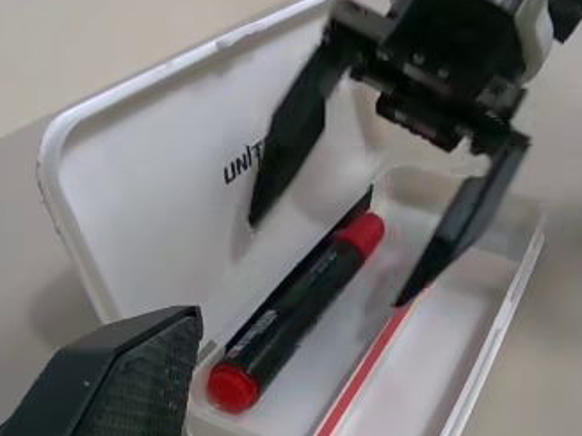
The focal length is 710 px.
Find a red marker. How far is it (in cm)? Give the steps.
Pixel: (280, 324)
Opposite edges: (279, 297), (314, 324)
Size in the image = √((314 − 279)² + (324 − 297)²) = 44 px
Real size ≈ 1.7 cm
Distance = focal length × real size / size in the image = 710 × 1.7 / 44 = 27.4 cm
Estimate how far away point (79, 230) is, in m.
0.198
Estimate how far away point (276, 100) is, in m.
0.274
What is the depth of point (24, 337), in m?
0.264
